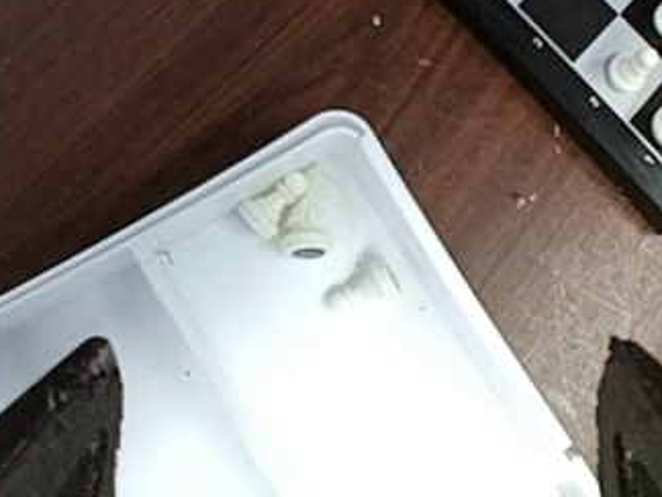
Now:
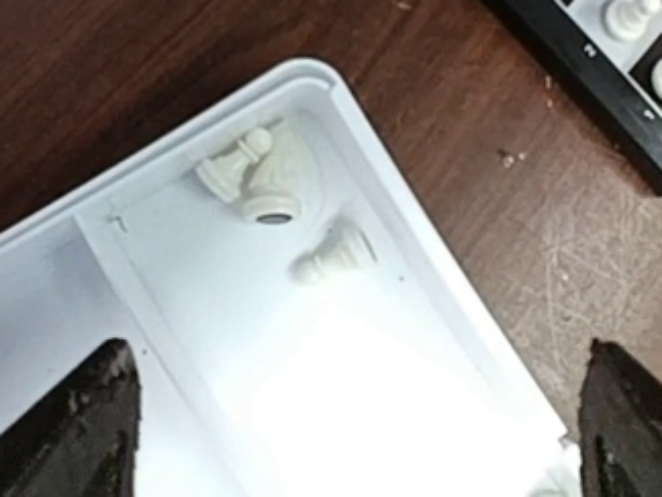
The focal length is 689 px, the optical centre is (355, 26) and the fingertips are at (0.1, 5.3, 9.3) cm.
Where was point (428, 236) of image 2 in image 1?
[447, 270]
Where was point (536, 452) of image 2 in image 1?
[542, 468]
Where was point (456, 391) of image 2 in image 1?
[472, 411]
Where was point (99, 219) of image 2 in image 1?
[149, 253]
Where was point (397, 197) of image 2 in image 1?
[419, 234]
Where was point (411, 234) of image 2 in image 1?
[432, 268]
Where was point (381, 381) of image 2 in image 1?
[403, 400]
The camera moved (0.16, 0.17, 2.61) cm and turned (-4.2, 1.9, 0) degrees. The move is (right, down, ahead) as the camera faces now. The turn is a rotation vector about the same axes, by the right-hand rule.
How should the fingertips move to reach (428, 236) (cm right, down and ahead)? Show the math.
In image 1: (447, 270)
Lens distortion: too large to triangulate
Depth by eye ≈ 19.0 cm
Right of the camera ≈ 2.1 cm
Down from the camera ≈ 6.0 cm
Offset = (right, down, depth) − fingertips = (2.1, 6.0, 19.0) − (0.1, 5.3, 9.3) = (2.0, 0.7, 9.7) cm
If I closed now, would that point be between the fingertips? no
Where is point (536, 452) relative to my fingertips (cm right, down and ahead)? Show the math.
In image 1: (542, 468)
Lens distortion: too large to triangulate
Depth by eye ≈ 19.9 cm
Right of the camera ≈ 6.2 cm
Down from the camera ≈ 14.5 cm
Offset = (right, down, depth) − fingertips = (6.2, 14.5, 19.9) − (0.1, 5.3, 9.3) = (6.1, 9.2, 10.6) cm
If I closed now, would that point be between the fingertips? no
